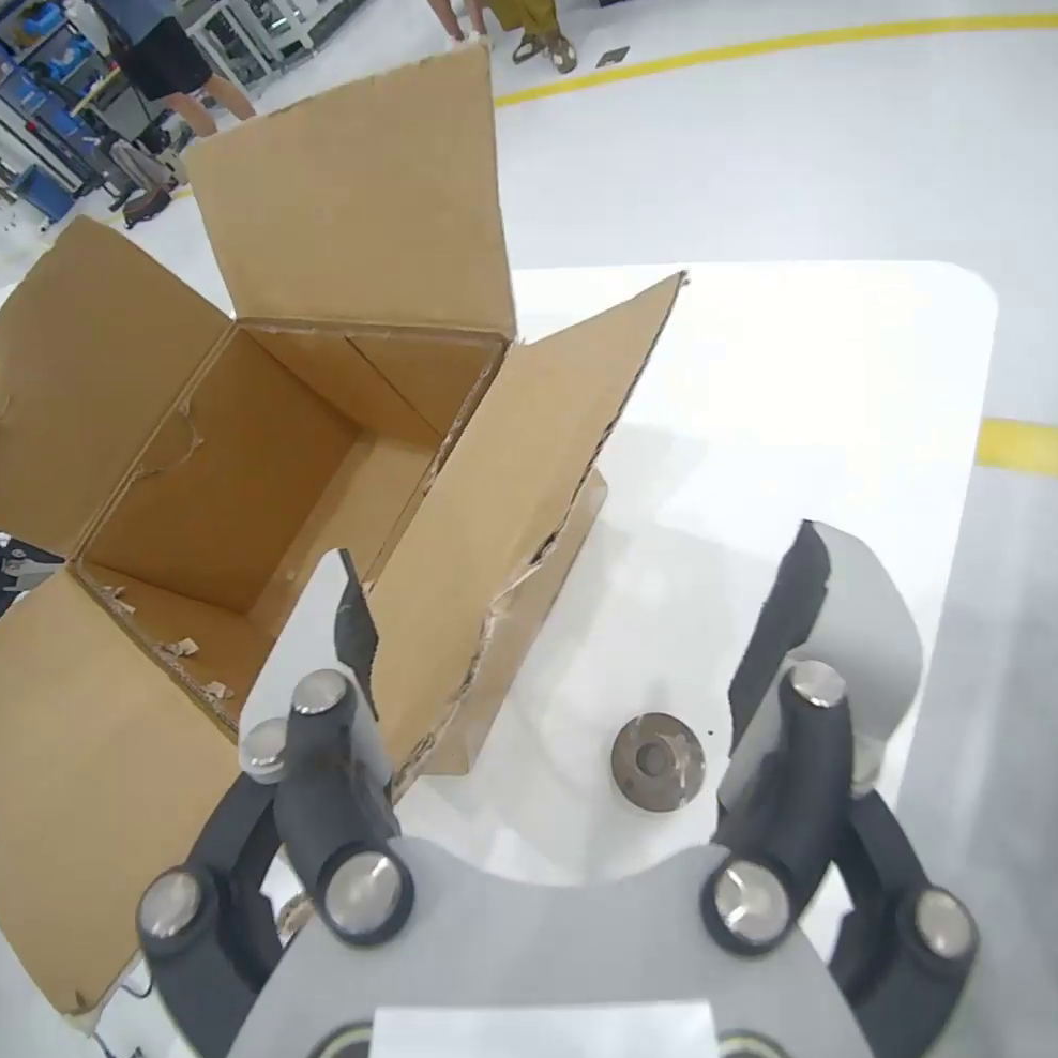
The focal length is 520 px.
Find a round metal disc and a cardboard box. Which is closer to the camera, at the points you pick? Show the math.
Round metal disc: at (658, 755), depth ≈ 30.4 cm
Cardboard box: at (296, 394), depth ≈ 45.6 cm
Compare the depths: 30.4 < 45.6
Closer to the camera: round metal disc
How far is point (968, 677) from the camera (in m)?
0.758
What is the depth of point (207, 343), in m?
0.405
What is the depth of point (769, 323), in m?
0.398
